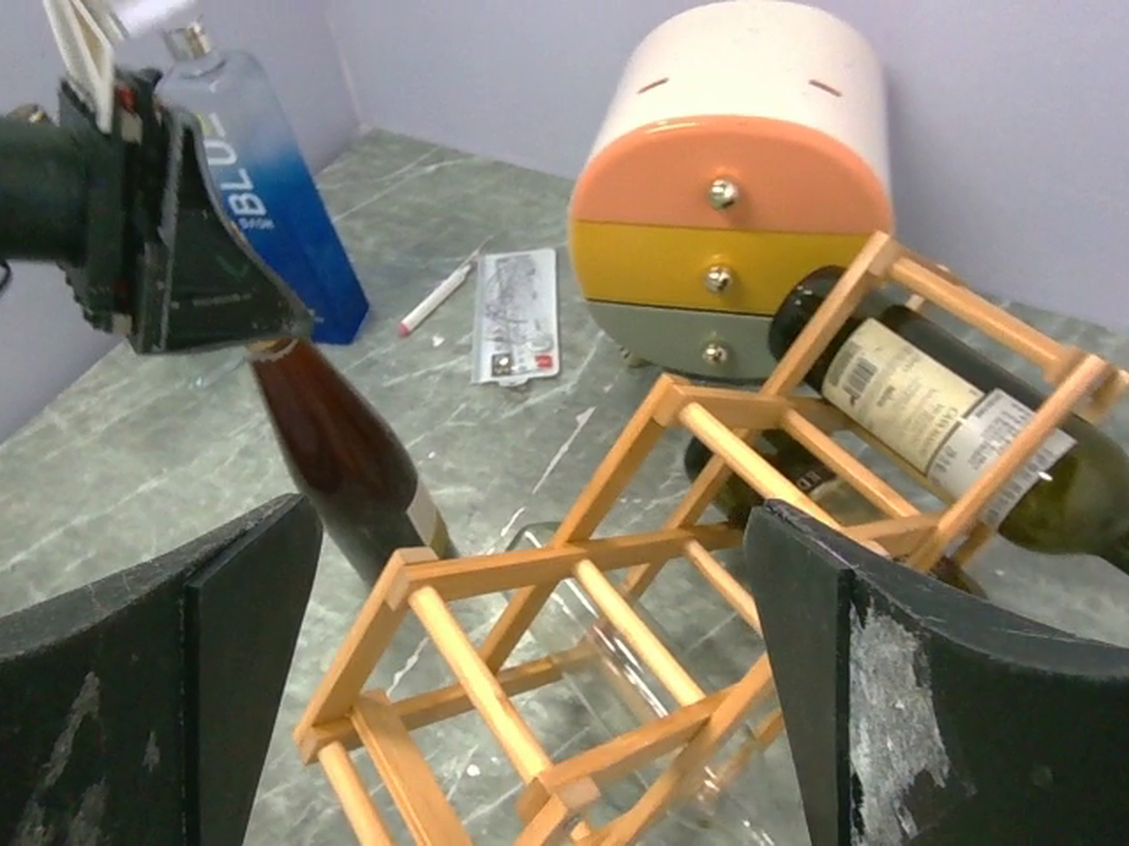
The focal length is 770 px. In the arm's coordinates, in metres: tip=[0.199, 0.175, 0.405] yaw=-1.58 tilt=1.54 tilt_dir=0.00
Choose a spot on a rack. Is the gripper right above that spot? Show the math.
Rack: pixel (351, 718)
Spot straight below the gripper: (607, 760)
Error right in the picture: about -0.129 m
Error up in the picture: about 0.038 m
Picture right, in the arm's axes = (cos(yaw), sin(yaw)) = (cos(-1.58), sin(-1.58)) = (-0.009, -1.000)
Picture up, in the arm's axes = (-sin(yaw), cos(yaw)) = (1.000, -0.009)
Move = error right * picture right + error up * picture up = -0.129 * (-0.009, -1.000) + 0.038 * (1.000, -0.009) = (0.039, 0.129) m
Goal = tip + move = (0.199, 0.175) + (0.039, 0.129) = (0.238, 0.304) m
Length of the move = sqrt(0.039^2 + 0.129^2) = 0.135 m
Lined up (within 0.02 m)? 0.135 >= 0.02, so no
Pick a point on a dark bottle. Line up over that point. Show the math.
Dark bottle: pixel (346, 457)
Spot straight below the gripper: (607, 760)
Error right in the picture: about -0.153 m
Error up in the picture: about 0.185 m
Picture right, in the arm's axes = (cos(yaw), sin(yaw)) = (cos(-1.58), sin(-1.58)) = (-0.009, -1.000)
Picture up, in the arm's axes = (-sin(yaw), cos(yaw)) = (1.000, -0.009)
Move = error right * picture right + error up * picture up = -0.153 * (-0.009, -1.000) + 0.185 * (1.000, -0.009) = (0.186, 0.151) m
Goal = tip + move = (0.199, 0.175) + (0.186, 0.151) = (0.385, 0.326) m
Length of the move = sqrt(0.186^2 + 0.151^2) = 0.240 m
Lined up before moving (within 0.02 m)? 0.240 >= 0.02, so no
